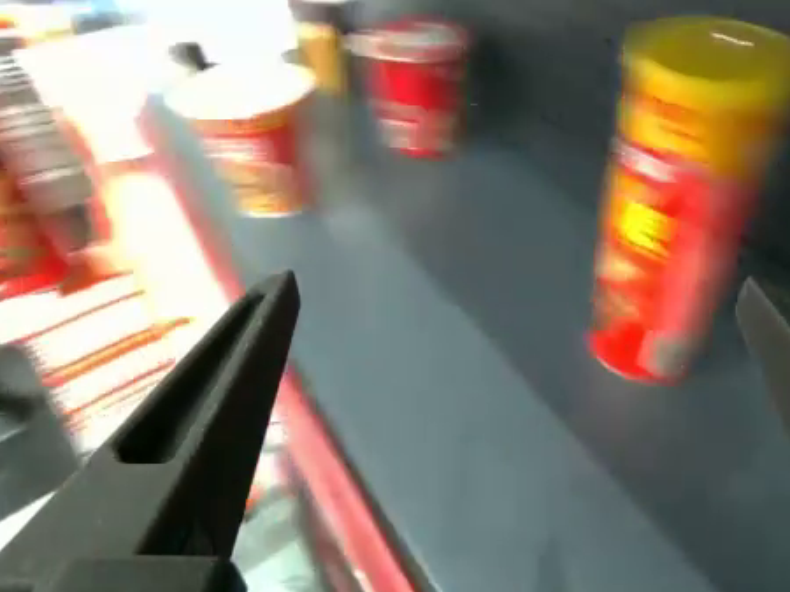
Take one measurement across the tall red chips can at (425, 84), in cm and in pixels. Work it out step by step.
True span ≈ 9.1 cm
Edges: (373, 104), (464, 70)
Apparent span = √((464 - 373)² + (104 - 70)²) = 97 px
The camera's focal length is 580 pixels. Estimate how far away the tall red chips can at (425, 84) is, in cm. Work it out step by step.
Distance from the camera = focal length · true span / apparent span = 580 · 9.1 / 97 = 54.4 cm
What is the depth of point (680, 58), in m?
0.256
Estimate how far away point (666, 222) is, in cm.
29.3
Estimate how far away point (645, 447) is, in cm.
35.8
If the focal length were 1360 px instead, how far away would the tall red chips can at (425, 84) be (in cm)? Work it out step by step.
Distance from the camera = focal length · true span / apparent span = 1360 · 9.1 / 97 = 127.6 cm
